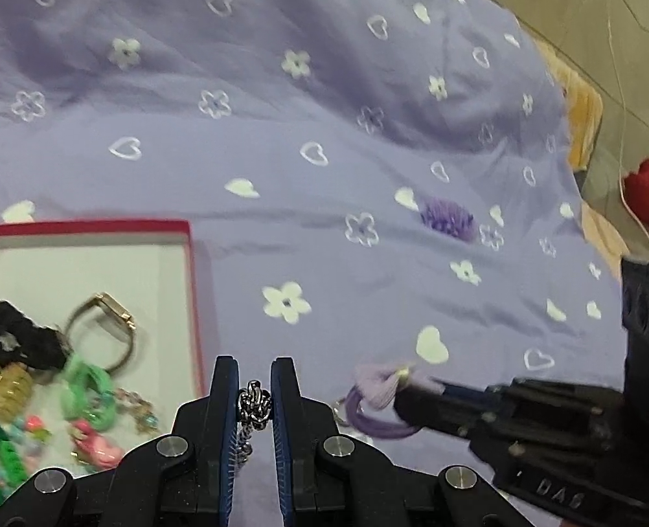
<question>depth from camera for the point at x=206, y=208
A. 0.141 metres B. 0.236 metres C. 0.394 metres</question>
<answer>C</answer>
<question>Determine whether the point at x=68, y=478 is located at a distance greater than 0.04 metres from the camera.
A. No B. Yes</question>
<answer>B</answer>
<question>For the log: distance between the point at x=206, y=208 and the point at x=497, y=193?
A. 0.064 metres B. 0.548 metres C. 0.267 metres D. 0.130 metres</question>
<answer>B</answer>
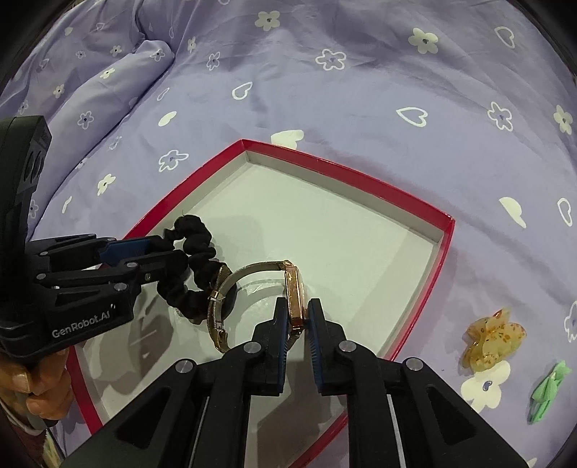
<question>depth from camera for the point at x=290, y=179
A. 1.404 metres B. 0.726 metres C. 0.194 metres D. 0.376 metres</question>
<answer>C</answer>
<question>Determine whether the point at x=431, y=229 is located at a distance greater than 0.076 metres from the camera.
A. No B. Yes</question>
<answer>B</answer>
<question>For the log: distance between the point at x=323, y=67 and the point at x=431, y=229?
A. 0.152 metres B. 0.436 metres C. 0.738 metres D. 0.257 metres</question>
<answer>D</answer>
